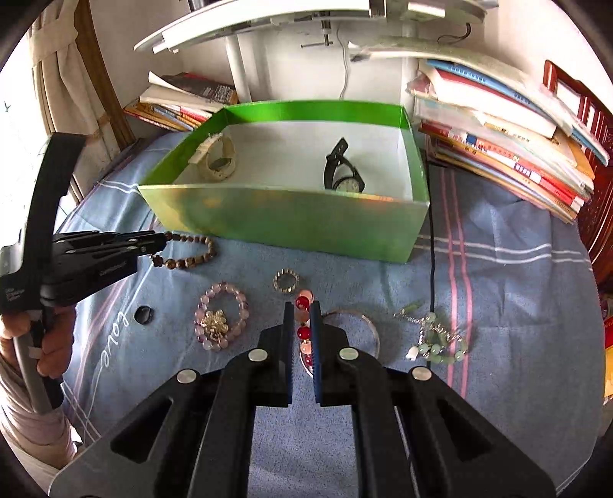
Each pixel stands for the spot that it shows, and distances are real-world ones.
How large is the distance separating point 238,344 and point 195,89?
0.518m

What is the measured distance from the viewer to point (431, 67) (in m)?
0.189

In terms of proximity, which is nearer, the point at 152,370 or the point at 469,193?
the point at 152,370

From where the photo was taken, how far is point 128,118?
415 mm

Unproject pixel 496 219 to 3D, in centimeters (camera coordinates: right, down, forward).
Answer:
(22.3, -3.4, 20.3)

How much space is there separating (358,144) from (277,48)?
330 millimetres

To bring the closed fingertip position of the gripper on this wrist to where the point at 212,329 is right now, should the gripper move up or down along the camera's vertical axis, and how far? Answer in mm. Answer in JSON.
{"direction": "down", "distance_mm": 28}

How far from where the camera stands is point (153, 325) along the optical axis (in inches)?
7.31

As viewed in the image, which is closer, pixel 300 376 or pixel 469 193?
pixel 300 376

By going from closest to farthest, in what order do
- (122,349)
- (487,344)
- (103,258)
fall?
(103,258) → (487,344) → (122,349)

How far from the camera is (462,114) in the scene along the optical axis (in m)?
0.211

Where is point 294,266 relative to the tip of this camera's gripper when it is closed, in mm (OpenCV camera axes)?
(-9, -21, 83)

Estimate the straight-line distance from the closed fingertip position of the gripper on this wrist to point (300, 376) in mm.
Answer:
61

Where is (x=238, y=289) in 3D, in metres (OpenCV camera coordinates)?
(-0.057, 0.036, 0.201)

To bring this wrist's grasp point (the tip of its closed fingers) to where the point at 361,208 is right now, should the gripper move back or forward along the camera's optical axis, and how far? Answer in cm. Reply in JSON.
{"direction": "forward", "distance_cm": 2.9}

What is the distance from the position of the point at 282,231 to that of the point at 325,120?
0.200 metres

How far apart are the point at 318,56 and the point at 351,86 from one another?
0.100 metres

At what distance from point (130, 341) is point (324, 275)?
206 mm

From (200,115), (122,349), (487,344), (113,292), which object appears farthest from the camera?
(200,115)

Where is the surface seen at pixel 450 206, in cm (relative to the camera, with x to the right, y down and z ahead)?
(17.1, -4.9, 23.3)

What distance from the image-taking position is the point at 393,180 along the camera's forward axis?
0.266m

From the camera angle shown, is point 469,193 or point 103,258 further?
point 469,193

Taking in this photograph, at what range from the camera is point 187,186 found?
7.26 inches

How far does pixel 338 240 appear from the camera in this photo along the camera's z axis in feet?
0.636

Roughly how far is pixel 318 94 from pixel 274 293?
47.2 cm

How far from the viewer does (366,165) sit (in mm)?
287

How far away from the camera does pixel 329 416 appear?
0.436 feet
